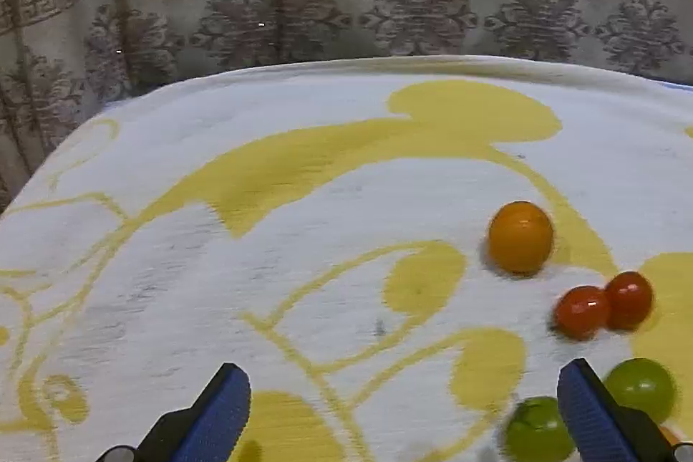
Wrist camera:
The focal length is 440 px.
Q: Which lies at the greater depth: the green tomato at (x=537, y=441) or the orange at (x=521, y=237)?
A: It's the orange.
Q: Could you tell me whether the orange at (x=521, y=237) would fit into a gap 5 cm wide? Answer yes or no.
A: yes
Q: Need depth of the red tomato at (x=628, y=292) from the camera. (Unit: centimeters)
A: The camera is 20.1 cm from the red tomato at (x=628, y=292).
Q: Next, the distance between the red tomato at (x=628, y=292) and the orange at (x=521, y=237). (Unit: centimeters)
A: That's roughly 6.4 cm.
